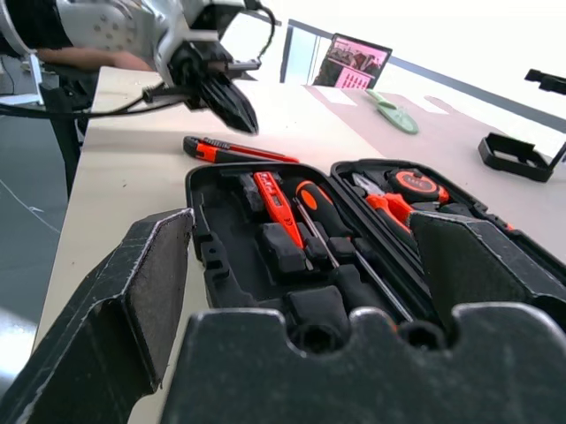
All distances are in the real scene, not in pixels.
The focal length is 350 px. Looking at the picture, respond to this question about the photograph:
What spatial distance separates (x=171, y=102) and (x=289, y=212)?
0.177m

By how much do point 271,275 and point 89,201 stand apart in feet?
0.588

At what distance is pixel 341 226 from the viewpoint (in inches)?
11.52

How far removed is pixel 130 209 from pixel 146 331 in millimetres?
270

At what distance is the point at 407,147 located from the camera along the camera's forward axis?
0.575m

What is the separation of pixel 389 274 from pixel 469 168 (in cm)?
38.0

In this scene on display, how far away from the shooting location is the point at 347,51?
1080mm

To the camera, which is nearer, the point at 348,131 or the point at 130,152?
the point at 130,152

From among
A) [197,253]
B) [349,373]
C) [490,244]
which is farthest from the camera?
[197,253]

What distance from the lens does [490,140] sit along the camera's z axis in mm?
599

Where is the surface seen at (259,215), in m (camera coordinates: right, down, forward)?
(-0.017, 0.005, 0.305)

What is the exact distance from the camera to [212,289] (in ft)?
0.706

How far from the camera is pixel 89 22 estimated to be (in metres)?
0.308

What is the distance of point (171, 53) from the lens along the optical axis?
319 mm

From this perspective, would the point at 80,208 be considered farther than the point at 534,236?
No

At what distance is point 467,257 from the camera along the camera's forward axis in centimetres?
7.3

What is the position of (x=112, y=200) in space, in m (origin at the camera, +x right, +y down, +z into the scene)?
(-0.150, -0.007, 0.315)

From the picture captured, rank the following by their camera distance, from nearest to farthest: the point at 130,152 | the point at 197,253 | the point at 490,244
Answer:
the point at 490,244 → the point at 197,253 → the point at 130,152

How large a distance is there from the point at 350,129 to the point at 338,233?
1.168 ft

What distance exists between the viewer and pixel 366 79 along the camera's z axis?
1017 millimetres

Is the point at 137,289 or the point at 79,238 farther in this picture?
the point at 79,238

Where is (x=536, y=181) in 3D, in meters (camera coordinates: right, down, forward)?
(0.406, -0.043, 0.550)

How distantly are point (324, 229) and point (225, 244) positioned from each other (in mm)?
83
